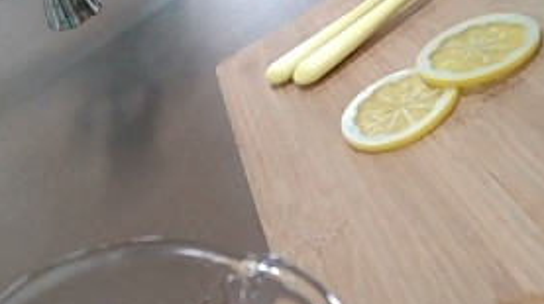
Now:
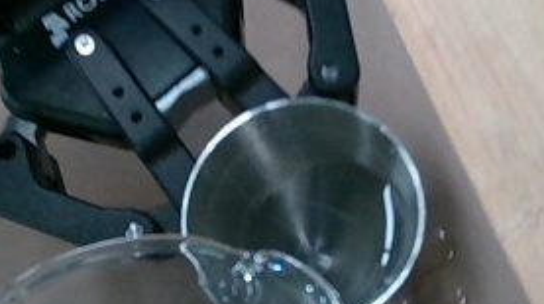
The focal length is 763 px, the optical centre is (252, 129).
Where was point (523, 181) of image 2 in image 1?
[298, 228]
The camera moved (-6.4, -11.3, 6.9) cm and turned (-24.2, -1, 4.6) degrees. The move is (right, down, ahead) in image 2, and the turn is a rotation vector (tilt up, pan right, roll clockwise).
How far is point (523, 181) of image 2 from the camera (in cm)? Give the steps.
Match in image 1: (298, 228)
Lens distortion: small
With the camera's turn undone = (298, 228) rotated by (24.2, 1, -4.6) degrees = (308, -106)
Shift in y = -106 - 181 = -287 px
Pixels from centre = -106 - 129 = -235 px
Depth = (focal length · move down - pixels from centre · move ahead) / shift = (763 · (-11.3) - (-235) · 6.9) / (-287) = (-8621.9 - (-1621.5)) / (-287) = -7000.4 / (-287) = 24.4 cm
